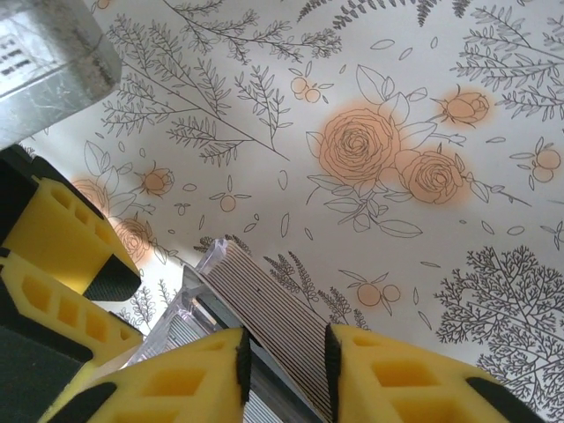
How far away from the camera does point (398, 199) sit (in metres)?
0.17

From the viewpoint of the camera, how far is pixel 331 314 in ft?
0.57

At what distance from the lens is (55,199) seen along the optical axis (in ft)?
0.46

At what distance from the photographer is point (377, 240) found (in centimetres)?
17.4

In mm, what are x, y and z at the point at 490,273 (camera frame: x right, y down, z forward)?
(97, 30, 161)

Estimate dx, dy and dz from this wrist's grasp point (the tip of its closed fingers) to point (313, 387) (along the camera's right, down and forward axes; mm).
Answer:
(7, 14, 2)

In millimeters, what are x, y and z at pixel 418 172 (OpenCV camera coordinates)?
(68, -20, 174)

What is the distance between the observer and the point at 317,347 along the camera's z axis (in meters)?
0.10

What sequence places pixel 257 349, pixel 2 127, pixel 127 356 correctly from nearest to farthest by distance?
pixel 2 127, pixel 257 349, pixel 127 356

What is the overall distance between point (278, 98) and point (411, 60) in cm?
7.3

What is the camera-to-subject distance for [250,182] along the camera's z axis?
19.2cm

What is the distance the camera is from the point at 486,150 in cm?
16.8

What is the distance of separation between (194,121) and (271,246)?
88 millimetres

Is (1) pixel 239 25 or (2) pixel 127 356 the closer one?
(2) pixel 127 356

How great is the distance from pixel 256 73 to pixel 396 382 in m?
0.18

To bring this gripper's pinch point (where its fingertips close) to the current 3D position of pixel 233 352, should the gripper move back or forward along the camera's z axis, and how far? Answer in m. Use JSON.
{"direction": "back", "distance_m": 0.019}

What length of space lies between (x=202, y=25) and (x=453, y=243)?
0.19m

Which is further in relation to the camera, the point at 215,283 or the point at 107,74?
the point at 215,283

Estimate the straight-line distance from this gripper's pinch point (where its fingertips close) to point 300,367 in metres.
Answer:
0.01

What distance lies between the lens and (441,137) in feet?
0.57

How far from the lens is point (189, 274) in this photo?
0.390 feet

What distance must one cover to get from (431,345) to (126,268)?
5.83 inches

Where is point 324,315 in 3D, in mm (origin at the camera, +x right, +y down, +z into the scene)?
(20, 53, 175)

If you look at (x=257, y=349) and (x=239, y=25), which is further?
(x=239, y=25)

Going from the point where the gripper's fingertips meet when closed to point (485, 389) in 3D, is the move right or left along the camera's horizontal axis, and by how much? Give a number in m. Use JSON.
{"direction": "right", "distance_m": 0.034}

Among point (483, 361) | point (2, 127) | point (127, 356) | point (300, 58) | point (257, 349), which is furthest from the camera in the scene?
point (300, 58)

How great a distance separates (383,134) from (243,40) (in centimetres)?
10.1
